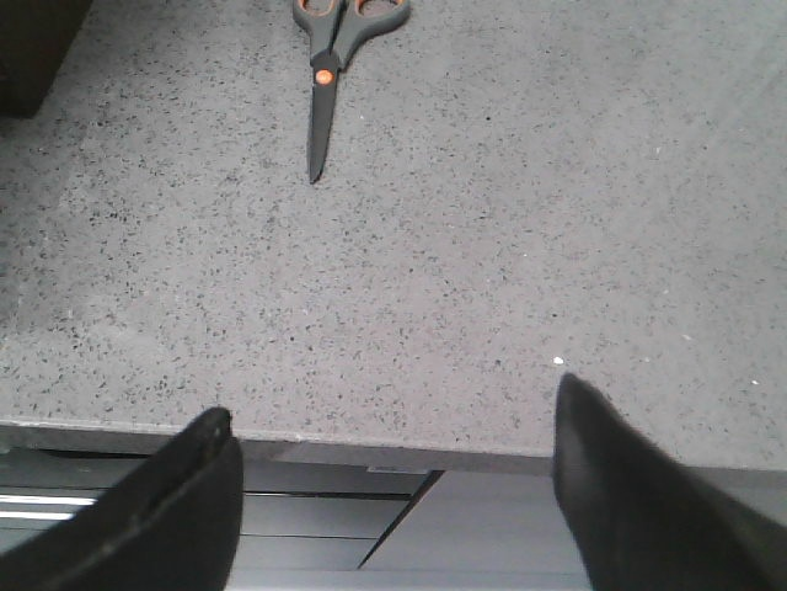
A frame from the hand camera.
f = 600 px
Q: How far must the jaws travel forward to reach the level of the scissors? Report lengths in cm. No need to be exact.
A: Looks like 35 cm.
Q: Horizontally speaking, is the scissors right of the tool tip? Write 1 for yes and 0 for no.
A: 0
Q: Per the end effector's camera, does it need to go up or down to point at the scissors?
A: It has to go up to point at the scissors.
